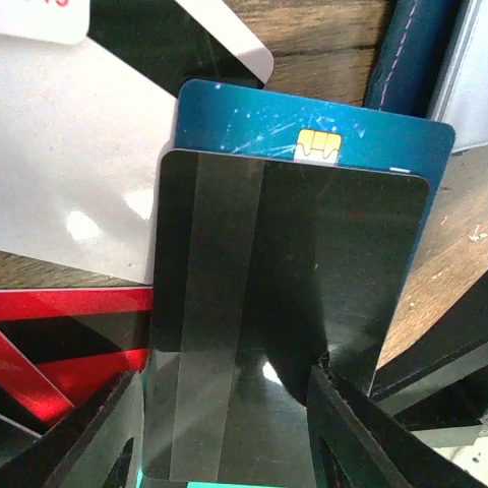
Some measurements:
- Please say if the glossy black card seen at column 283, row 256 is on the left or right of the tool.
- Hmm, right.
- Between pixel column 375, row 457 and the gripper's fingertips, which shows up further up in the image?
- The gripper's fingertips are further up in the image.
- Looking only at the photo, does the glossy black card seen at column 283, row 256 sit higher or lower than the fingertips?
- The glossy black card seen at column 283, row 256 is higher in the photo.
